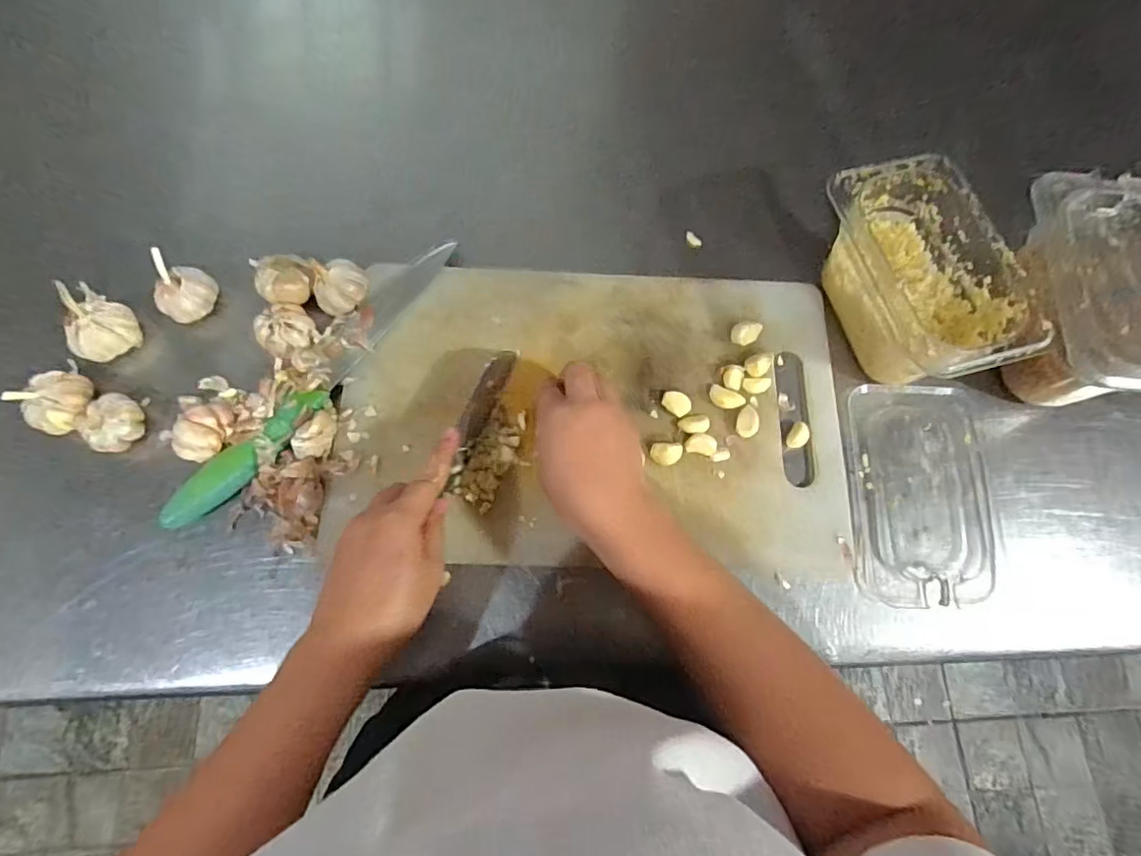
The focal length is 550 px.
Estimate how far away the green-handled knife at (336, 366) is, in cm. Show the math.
Edge pixels: (449, 243), (172, 528)
Actual size across the line of sight ≈ 31.7 cm
Size in pixels = sqrt((449 - 172)^2 + (528 - 243)^2) = 397 px
Distance = focal length * actual size / size in pixels = 550 * 31.7 / 397 = 43.9 cm
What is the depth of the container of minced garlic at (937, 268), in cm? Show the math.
Edge pixels: (862, 165), (968, 375)
Actual size across the line of sight ≈ 18.4 cm
Size in pixels = sqrt((968 - 862)^2 + (375 - 165)^2) = 235 px
Distance = focal length * actual size / size in pixels = 550 * 18.4 / 235 = 43.1 cm
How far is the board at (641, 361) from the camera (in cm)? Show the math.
Edge pixels: (345, 405), (840, 428)
Actual size across the line of sight ≈ 39.7 cm
Size in pixels = sqrt((840 - 345)^2 + (428 - 405)^2) = 496 px
Distance = focal length * actual size / size in pixels = 550 * 39.7 / 496 = 44.0 cm
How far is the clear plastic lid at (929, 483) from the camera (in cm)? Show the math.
Edge pixels: (910, 386), (929, 609)
Actual size across the line of sight ≈ 17.3 cm
Size in pixels = sqrt((929 - 910)^2 + (609 - 386)^2) = 224 px
Distance = focal length * actual size / size in pixels = 550 * 17.3 / 224 = 42.5 cm
